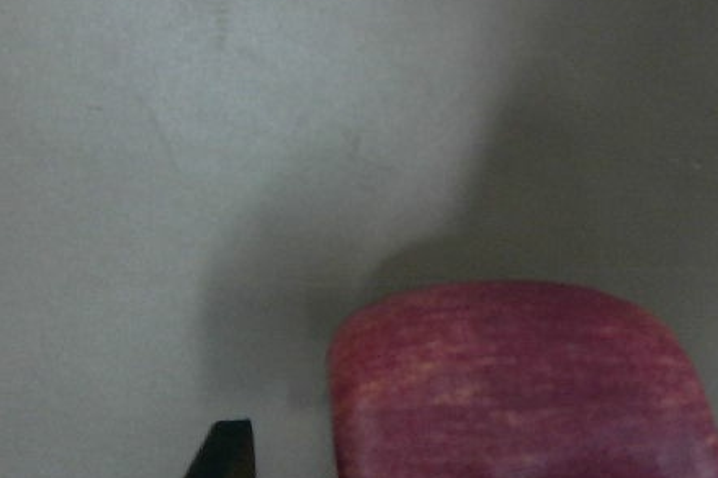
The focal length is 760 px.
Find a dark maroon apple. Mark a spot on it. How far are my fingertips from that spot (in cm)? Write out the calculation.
Where the fingertips would meet: at (480, 433), depth ≈ 16.0 cm
Dark maroon apple: at (512, 416), depth ≈ 12.8 cm
Forward = object depth - fingertip depth = 12.8 - 16.0 = -3.2 cm
Right of the fingertips ≈ 0.3 cm
Down from the fingertips ≈ -1.5 cm
Total distance = sqrt(forward^2 + right^2 + down^2) = sqrt((-3.2)^2 + 0.3^2 + (-1.5)^2) = 3.5 cm
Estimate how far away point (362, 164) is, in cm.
16.4
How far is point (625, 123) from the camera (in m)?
0.166
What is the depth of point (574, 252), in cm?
17.3
